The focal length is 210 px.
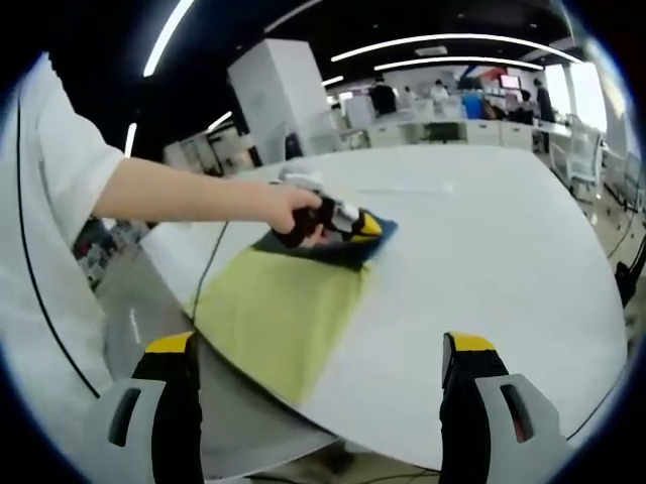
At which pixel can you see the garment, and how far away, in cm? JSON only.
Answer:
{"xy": [348, 251], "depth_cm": 40.7}

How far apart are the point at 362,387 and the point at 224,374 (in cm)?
21.4

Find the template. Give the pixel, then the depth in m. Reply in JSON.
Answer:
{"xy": [278, 313], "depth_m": 0.335}

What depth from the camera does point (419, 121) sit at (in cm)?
191.8

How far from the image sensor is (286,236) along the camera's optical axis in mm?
309

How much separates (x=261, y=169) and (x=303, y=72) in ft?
7.71

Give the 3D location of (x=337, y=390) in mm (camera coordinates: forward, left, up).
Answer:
(204, -21, -171)

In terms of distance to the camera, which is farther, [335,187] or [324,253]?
[335,187]

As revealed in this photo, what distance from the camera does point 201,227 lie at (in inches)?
34.98

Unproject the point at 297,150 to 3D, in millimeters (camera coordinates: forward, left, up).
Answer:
(2936, 324, 1350)

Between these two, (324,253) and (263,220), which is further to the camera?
(324,253)

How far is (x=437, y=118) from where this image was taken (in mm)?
1797

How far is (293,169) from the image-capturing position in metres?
0.34

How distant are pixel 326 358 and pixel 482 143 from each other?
2.44 meters

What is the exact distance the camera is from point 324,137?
122.12 inches

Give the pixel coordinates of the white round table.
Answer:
(505, 263)

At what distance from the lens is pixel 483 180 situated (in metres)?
0.48

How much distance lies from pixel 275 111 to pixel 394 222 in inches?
121.97

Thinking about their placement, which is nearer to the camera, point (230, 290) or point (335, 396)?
point (335, 396)

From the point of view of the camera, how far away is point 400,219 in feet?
1.50
